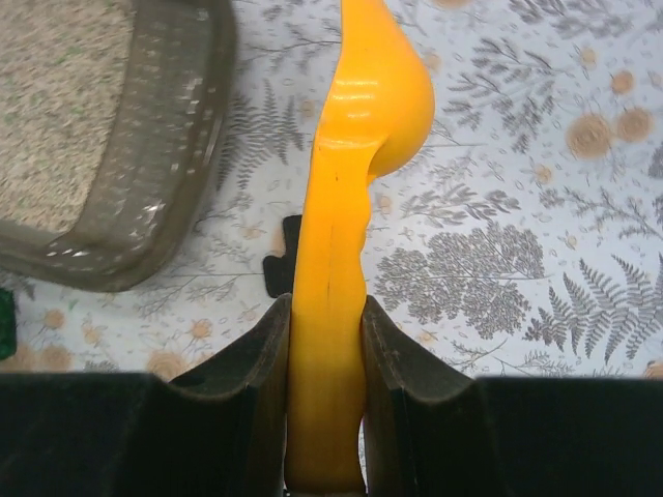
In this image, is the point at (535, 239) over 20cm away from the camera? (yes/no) yes
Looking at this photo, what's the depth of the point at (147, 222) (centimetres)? 28.8cm
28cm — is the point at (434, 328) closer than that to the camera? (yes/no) no
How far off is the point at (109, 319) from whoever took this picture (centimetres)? 37.7cm
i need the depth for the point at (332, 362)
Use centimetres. 12.0cm
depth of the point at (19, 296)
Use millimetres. 376mm
